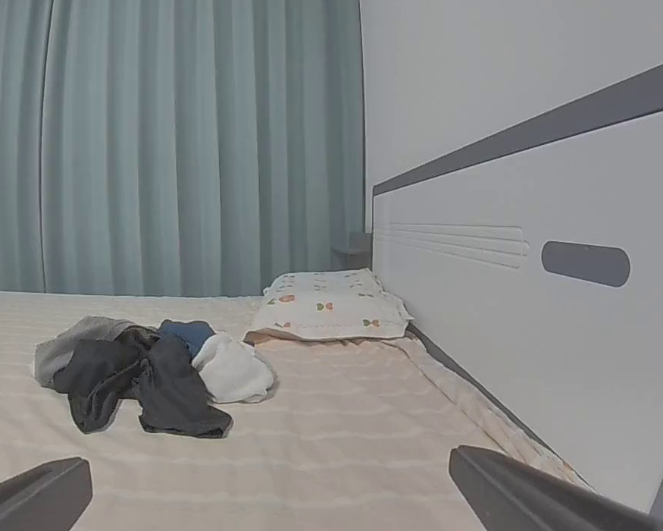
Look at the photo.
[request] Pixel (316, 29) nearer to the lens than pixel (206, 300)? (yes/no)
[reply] No.
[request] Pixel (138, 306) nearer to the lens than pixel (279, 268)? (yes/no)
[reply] Yes.
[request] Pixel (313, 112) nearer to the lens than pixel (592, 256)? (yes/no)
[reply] No.
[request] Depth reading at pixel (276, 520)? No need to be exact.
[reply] 0.4 m.
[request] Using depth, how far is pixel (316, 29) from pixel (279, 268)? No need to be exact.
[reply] 1.2 m.
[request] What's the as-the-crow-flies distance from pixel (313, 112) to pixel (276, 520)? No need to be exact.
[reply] 1.8 m.
